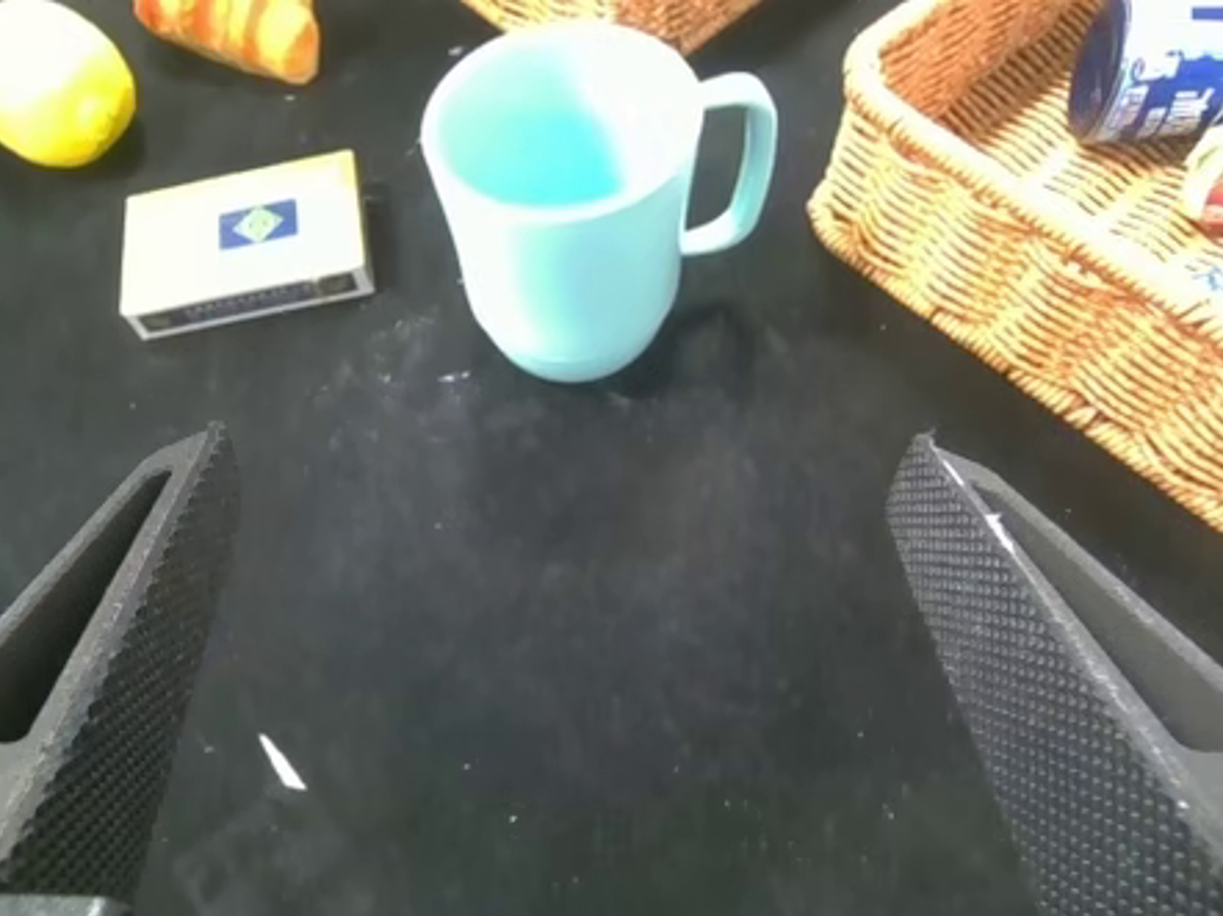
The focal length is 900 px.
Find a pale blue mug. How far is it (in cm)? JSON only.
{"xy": [563, 120], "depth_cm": 29.4}
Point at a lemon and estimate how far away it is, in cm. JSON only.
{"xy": [45, 81], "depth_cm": 36.9}
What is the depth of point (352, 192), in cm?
36.0
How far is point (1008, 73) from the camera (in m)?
0.357
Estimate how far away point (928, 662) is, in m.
0.272
